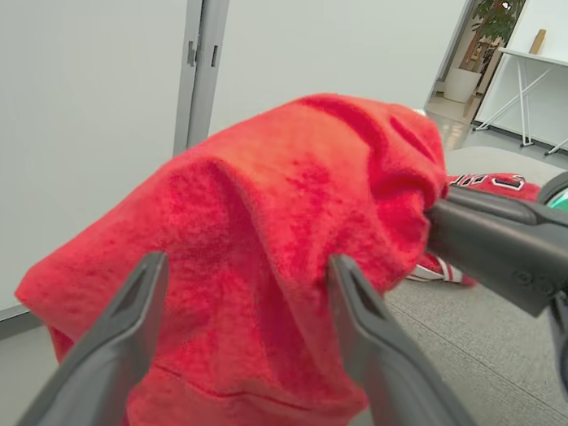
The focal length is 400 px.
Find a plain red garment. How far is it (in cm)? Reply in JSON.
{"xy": [311, 185], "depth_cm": 11.5}
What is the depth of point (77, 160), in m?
0.602
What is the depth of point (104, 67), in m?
0.563
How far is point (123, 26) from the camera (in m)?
0.553
